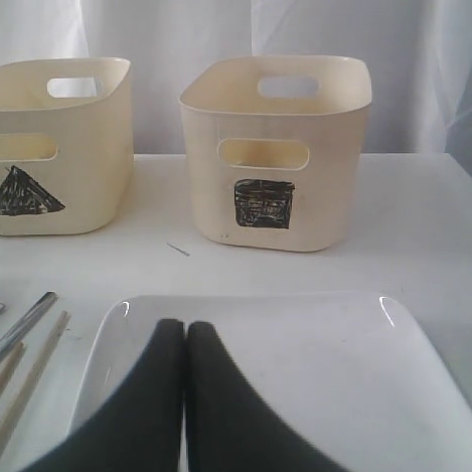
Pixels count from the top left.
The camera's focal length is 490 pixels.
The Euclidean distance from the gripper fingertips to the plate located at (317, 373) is 28 centimetres.
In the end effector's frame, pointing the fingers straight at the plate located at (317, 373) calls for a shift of 10 centimetres to the right and 16 centimetres down.
